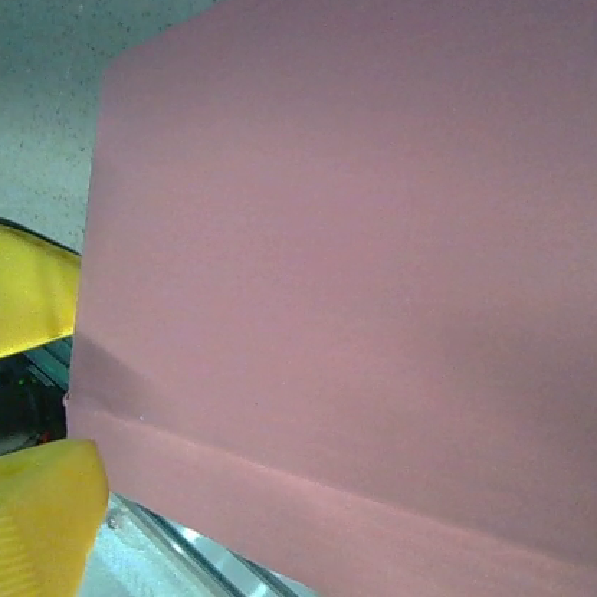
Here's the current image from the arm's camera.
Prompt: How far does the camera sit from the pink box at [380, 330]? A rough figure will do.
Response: About 12 cm.

